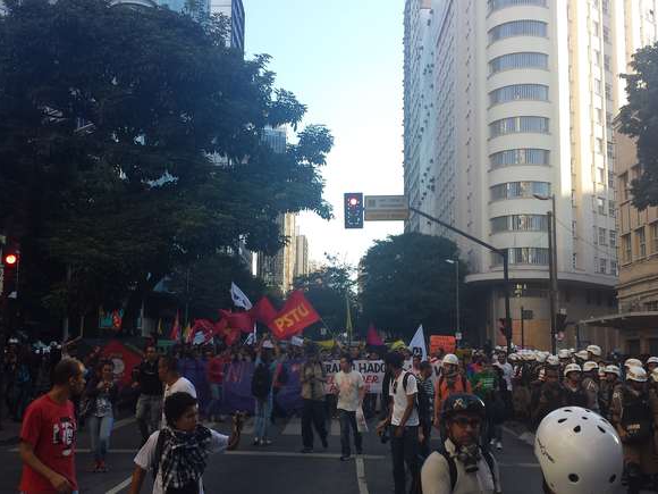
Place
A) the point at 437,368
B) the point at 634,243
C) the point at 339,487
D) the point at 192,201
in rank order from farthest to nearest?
the point at 634,243 > the point at 192,201 > the point at 437,368 > the point at 339,487

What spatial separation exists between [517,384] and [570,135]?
44966mm

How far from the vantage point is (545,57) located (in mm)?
61441

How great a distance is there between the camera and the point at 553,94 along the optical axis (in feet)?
200

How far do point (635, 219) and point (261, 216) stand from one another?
25.2 metres

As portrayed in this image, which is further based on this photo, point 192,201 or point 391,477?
point 192,201

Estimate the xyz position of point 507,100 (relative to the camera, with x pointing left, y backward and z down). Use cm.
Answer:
(-1366, -6133, -1120)

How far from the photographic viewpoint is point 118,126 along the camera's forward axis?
77.5 feet

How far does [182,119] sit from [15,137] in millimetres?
4729

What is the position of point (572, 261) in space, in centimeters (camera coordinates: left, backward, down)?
(-1846, -6096, 112)

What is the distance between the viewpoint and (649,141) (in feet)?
103

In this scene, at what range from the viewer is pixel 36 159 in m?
21.8

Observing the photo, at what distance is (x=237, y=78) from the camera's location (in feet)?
77.0

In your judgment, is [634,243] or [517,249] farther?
[517,249]

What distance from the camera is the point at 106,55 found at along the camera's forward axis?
881 inches

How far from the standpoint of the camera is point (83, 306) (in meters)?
21.6

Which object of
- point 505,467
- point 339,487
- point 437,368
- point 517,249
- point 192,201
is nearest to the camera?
point 339,487

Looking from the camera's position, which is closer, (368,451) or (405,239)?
(368,451)

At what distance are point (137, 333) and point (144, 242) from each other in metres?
35.3

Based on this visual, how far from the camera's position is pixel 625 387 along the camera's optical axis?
8.77 meters

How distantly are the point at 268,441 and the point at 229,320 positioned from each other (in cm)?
1430

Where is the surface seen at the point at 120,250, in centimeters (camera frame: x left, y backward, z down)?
(533, -2024, 9)

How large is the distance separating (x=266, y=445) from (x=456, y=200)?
201 feet
